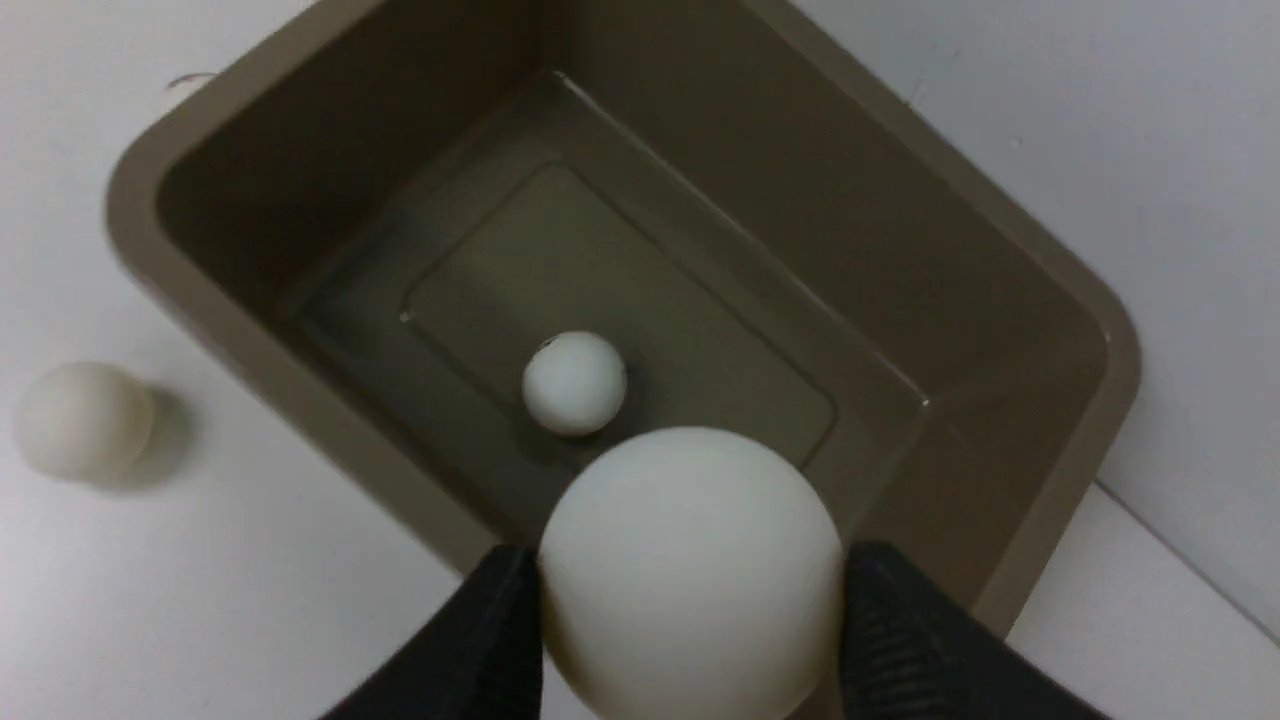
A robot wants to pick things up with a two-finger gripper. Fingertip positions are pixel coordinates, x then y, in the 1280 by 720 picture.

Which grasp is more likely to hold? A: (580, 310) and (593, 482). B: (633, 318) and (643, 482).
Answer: A

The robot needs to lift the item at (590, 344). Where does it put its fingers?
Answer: [[505, 353], [631, 436]]

